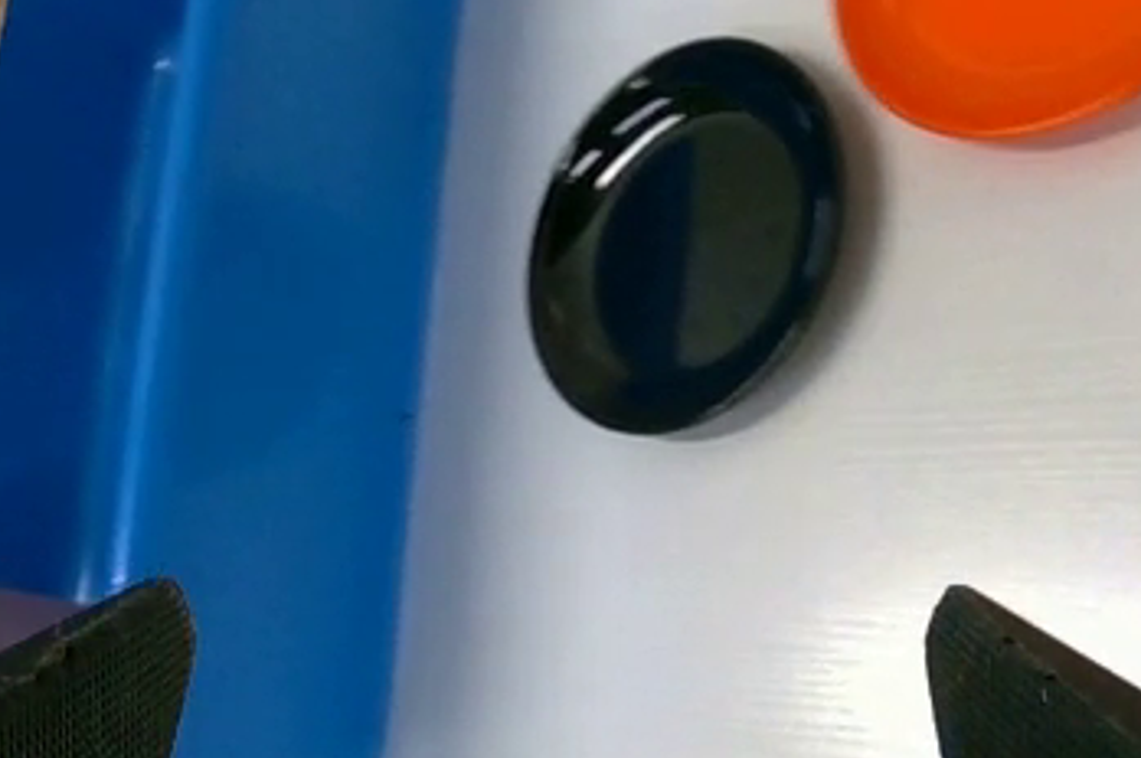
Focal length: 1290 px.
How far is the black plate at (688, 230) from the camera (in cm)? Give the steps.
True size ≈ 14.6 cm
Opposite edges: (596, 421), (778, 55)
Apparent size = √((778 - 596)² + (421 - 55)²) = 409 px
Depth = focal length · true size / apparent size = 1290 · 14.6 / 409 = 46.0 cm
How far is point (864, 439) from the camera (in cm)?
41.8
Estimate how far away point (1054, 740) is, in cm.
10.6
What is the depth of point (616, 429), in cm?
47.0
